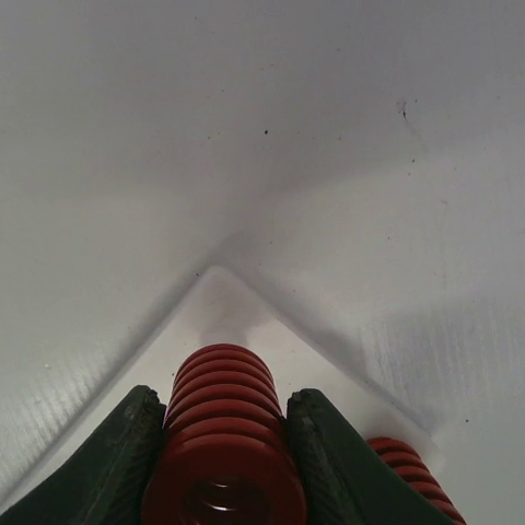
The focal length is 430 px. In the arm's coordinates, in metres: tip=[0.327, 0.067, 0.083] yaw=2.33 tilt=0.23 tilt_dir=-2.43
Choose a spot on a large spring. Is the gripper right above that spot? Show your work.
Large spring: at (225, 469)
Where the gripper would land: (216, 411)
Gap right in the image ≈ 0.001 m
Gap up in the image ≈ -0.001 m
Image right, in the arm's axes = (cos(yaw), sin(yaw)) = (cos(2.33), sin(2.33)) = (-0.688, 0.725)
Image up, in the arm's axes = (-sin(yaw), cos(yaw)) = (-0.725, -0.688)
Move = gap right · image right + gap up · image up = 0.001 · (-0.688, 0.725) + (-0.001) · (-0.725, -0.688) = (0.000, 0.001) m
Target = tip + move = (0.327, 0.067) + (0.000, 0.001) = (0.327, 0.068) m
Length of the move = √(0.000² + 0.001²) = 0.001 m
Lined up (within 0.02 m)? 0.001 < 0.02, so yes
